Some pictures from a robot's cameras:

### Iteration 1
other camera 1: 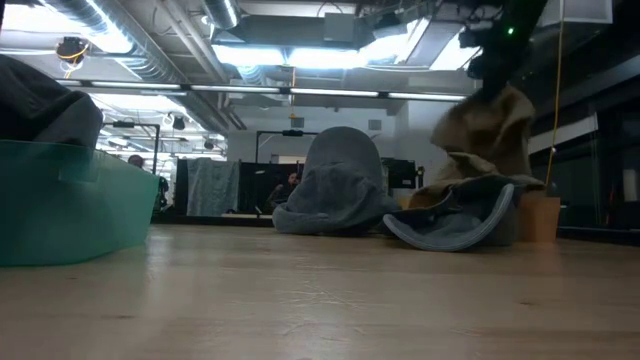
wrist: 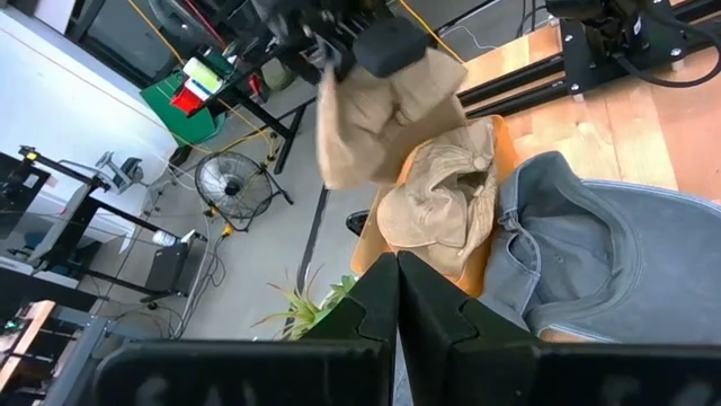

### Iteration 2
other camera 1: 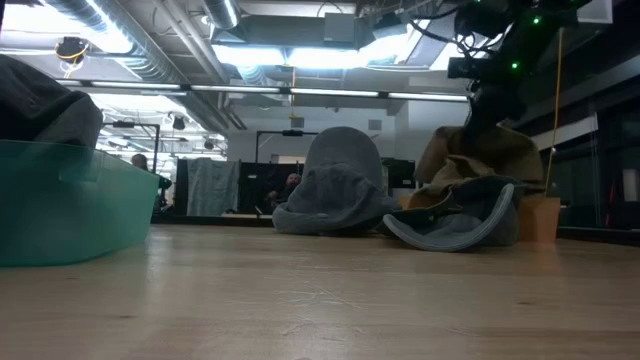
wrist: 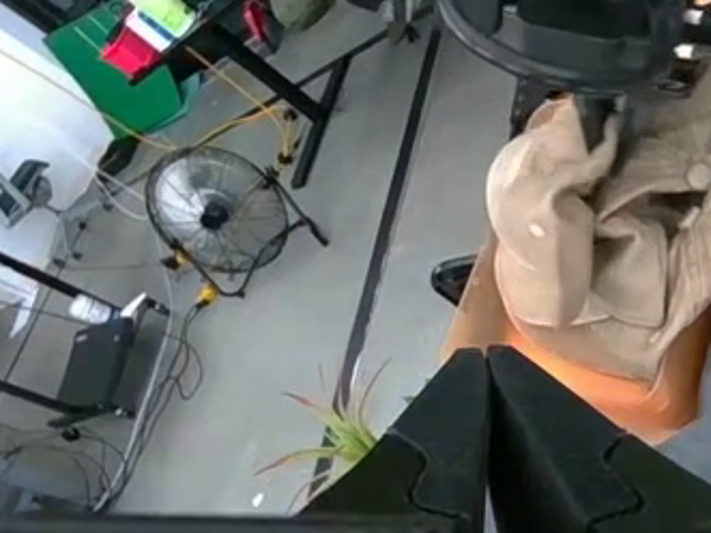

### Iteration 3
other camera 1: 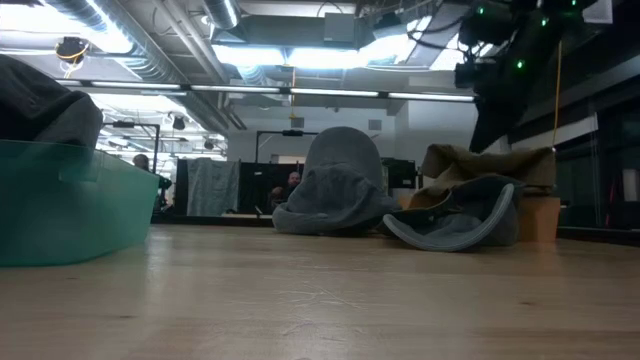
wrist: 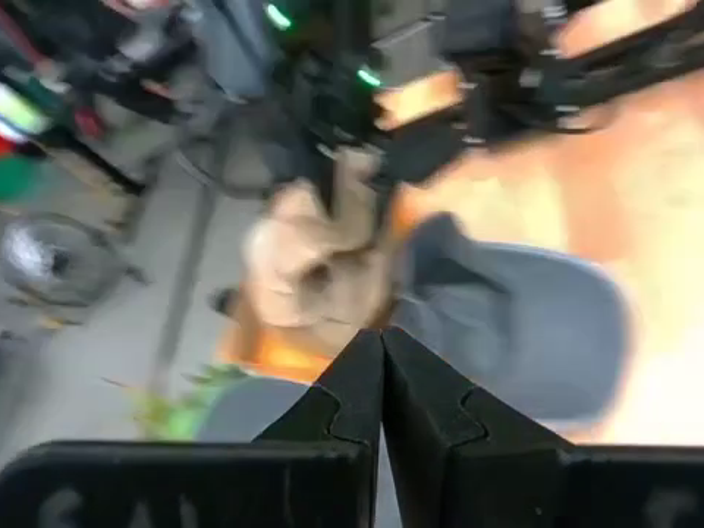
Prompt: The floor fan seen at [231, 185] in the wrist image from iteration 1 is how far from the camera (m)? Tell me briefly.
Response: Roughly 2.65 metres.

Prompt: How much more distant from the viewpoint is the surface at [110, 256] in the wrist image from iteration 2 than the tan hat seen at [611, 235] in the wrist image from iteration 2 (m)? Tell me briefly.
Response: by 4.10 metres

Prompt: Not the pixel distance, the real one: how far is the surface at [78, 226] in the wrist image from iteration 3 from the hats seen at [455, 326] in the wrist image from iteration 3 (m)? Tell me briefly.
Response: Approximately 2.49 metres.

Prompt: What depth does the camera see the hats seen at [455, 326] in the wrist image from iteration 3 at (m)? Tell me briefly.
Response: It's 0.46 metres away.

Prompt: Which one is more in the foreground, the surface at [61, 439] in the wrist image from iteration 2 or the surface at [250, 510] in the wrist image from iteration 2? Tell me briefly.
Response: The closer one is the surface at [250, 510] in the wrist image from iteration 2.

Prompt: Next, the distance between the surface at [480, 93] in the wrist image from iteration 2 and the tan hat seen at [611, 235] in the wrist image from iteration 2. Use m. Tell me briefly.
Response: They're about 2.12 metres apart.

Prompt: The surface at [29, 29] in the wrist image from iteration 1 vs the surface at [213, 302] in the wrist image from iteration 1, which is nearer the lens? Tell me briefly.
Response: It looks like the surface at [213, 302] in the wrist image from iteration 1 is nearer.

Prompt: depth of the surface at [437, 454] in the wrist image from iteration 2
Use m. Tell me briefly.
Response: The camera is 0.07 metres from the surface at [437, 454] in the wrist image from iteration 2.

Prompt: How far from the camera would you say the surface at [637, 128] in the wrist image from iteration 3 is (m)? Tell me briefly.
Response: Close to 0.51 metres.

